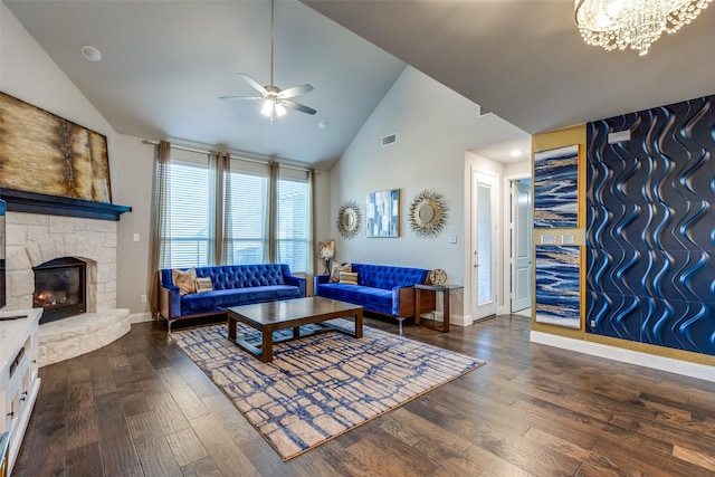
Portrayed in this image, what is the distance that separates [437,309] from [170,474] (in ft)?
13.4

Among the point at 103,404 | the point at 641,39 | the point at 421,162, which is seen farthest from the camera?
the point at 421,162

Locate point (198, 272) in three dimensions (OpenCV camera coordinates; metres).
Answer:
(-2.58, 0.54, 5.27)

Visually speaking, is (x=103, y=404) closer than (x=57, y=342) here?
Yes

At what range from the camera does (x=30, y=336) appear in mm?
2482

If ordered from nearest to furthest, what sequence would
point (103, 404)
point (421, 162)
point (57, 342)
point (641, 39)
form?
point (641, 39) → point (103, 404) → point (57, 342) → point (421, 162)

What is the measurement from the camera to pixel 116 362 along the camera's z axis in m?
3.31

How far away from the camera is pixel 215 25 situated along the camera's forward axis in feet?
12.9

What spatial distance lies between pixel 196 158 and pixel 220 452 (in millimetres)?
4945

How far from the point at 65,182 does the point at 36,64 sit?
134 cm

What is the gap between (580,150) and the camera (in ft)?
12.3

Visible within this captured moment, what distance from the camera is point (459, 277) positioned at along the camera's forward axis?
4.89 m

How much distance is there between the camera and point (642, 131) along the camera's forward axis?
3.34m

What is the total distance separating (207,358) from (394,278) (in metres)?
3.07

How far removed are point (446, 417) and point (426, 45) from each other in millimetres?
2597

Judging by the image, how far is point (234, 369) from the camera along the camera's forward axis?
3146 millimetres

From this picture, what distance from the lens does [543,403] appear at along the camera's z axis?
99.1 inches

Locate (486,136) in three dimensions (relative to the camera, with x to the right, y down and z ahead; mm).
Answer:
(1844, -1453, 4652)

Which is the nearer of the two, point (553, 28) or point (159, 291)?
point (553, 28)

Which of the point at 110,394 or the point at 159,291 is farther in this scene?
the point at 159,291

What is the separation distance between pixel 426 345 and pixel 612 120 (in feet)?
10.6

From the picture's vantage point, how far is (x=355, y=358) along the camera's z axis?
3.44 m

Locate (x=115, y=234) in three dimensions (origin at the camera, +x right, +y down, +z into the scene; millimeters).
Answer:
(-3483, -64, 4688)
